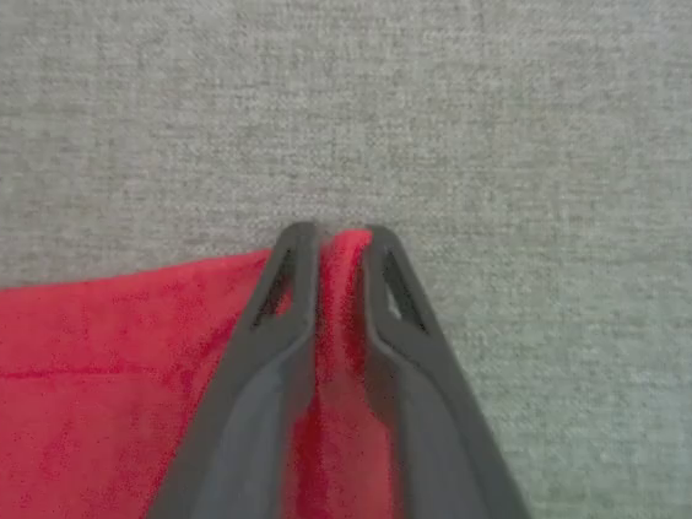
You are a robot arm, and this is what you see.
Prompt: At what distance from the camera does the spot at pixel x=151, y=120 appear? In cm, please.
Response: Relative to the camera, the spot at pixel x=151, y=120 sits at a depth of 10.3 cm.

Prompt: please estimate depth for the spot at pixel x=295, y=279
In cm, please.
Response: The camera's distance to the spot at pixel x=295, y=279 comes out to 8.7 cm.

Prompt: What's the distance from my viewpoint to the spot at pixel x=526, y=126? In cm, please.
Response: The spot at pixel x=526, y=126 is at a depth of 10.4 cm.

